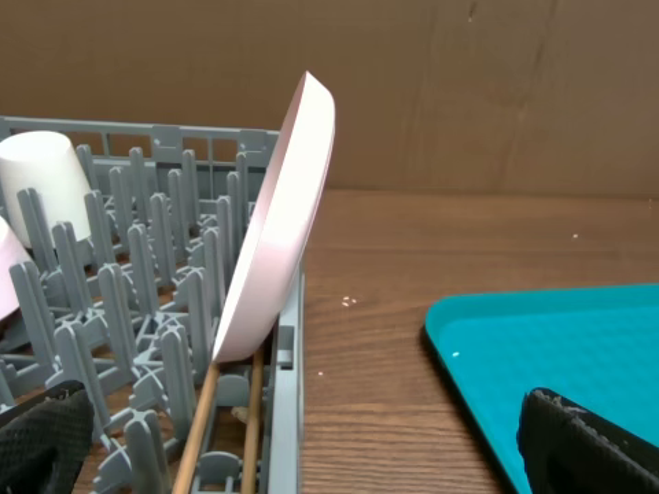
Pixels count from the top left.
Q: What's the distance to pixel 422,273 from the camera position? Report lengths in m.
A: 0.456
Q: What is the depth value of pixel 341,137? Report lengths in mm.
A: 587
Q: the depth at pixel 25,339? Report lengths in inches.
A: 11.4
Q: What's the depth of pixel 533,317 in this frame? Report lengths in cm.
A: 40.1
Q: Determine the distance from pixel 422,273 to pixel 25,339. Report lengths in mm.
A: 344
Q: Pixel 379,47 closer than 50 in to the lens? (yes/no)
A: Yes.
